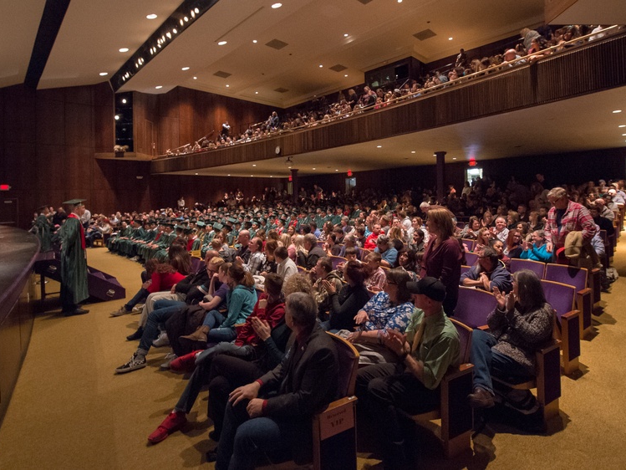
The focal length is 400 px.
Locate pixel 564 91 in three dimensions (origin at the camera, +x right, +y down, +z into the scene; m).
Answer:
(3.81, -2.16, 5.97)

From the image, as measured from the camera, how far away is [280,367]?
2.36 metres

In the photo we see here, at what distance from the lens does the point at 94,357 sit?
422 centimetres

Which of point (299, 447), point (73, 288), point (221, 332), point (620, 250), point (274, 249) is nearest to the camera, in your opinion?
point (299, 447)

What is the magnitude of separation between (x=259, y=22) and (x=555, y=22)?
28.4 feet

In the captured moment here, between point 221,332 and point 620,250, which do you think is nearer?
point 221,332

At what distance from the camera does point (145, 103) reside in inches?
775

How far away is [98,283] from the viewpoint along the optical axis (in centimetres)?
637

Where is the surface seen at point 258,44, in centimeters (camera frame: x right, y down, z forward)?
(-206, -726, 1552)

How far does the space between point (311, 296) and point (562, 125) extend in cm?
818

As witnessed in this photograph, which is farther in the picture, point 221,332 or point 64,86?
point 64,86

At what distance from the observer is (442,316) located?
2223mm

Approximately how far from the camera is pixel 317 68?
1835cm

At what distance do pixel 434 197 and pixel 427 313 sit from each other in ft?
37.7

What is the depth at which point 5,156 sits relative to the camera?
15970 mm

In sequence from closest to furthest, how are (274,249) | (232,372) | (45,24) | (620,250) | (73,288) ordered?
(232,372)
(274,249)
(73,288)
(620,250)
(45,24)

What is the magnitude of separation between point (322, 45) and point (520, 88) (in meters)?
10.9

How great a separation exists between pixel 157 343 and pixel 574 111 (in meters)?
7.40

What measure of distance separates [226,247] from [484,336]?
4213mm

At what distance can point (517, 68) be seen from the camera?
6700mm

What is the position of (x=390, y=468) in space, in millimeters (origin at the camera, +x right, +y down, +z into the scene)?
(421, 1259, 2164)

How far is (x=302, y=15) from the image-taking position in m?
13.0
